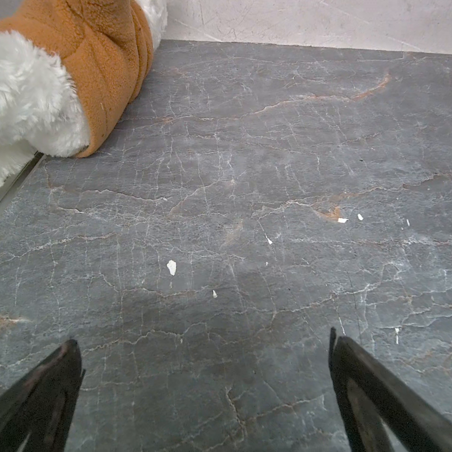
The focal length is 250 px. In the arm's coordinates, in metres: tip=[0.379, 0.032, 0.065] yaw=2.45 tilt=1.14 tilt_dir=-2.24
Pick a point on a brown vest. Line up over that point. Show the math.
Brown vest: pixel (99, 64)
Spot straight below the gripper: (210, 382)
Offset right in the picture ~ -0.076 m
Offset up in the picture ~ 0.180 m
Picture right, in the arm's axes = (cos(yaw), sin(yaw)) = (cos(2.45), sin(2.45)) = (-0.770, 0.638)
Picture up, in the arm's axes = (-sin(yaw), cos(yaw)) = (-0.638, -0.770)
Move = offset right * picture right + offset up * picture up = -0.076 * (-0.770, 0.638) + 0.180 * (-0.638, -0.770) = (-0.056, -0.187) m
New position = tip + move = (0.379, 0.032) + (-0.056, -0.187) = (0.323, -0.155) m
Length of the move = sqrt((-0.056)**2 + (-0.187)**2) = 0.195 m
Lined up already (within 0.02 m)? 0.195 >= 0.02, so no
